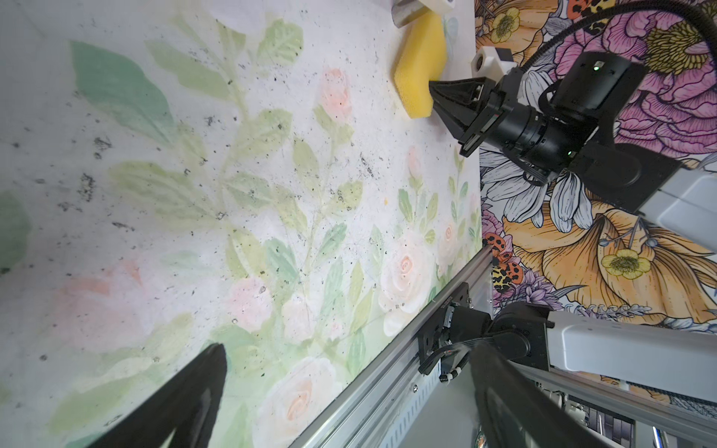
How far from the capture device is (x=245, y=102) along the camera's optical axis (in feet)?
0.593

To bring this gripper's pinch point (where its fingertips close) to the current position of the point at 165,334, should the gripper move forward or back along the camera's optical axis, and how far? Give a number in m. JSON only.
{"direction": "forward", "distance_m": 0.055}

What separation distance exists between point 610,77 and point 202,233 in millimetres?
421

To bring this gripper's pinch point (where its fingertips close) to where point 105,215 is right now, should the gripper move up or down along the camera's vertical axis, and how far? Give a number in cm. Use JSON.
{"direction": "up", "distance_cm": 5.1}

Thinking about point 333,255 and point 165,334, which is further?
point 333,255

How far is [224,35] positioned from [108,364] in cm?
19.4

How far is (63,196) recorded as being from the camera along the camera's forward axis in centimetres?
11.8

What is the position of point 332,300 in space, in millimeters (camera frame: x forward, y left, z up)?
(247, 17, -78)

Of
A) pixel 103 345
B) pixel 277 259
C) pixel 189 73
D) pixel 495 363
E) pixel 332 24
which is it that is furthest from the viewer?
pixel 332 24

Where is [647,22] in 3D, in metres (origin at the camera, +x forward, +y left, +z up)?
(0.439, -0.520, 0.313)

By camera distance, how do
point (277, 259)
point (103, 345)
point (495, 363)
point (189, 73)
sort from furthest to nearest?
point (277, 259), point (189, 73), point (103, 345), point (495, 363)

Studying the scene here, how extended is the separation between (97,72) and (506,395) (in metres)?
0.215

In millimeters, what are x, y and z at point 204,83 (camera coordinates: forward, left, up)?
(161, 93, 79)

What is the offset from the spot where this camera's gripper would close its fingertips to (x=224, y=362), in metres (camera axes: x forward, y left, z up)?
(0.002, 0.047, -0.002)

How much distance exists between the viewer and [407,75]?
12.01 inches

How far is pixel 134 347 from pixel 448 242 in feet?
1.438

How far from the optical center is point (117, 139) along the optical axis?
0.432 ft

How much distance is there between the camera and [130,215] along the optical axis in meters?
0.136

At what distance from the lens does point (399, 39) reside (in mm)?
323

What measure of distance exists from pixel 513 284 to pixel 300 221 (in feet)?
2.174

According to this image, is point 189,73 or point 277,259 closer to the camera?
point 189,73

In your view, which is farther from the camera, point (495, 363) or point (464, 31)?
point (464, 31)

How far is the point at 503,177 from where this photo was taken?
0.628 m

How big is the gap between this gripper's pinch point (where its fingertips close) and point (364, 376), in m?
0.229

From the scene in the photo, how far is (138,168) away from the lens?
0.138 meters

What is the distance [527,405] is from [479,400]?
1.21 inches

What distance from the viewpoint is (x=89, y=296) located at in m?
0.126
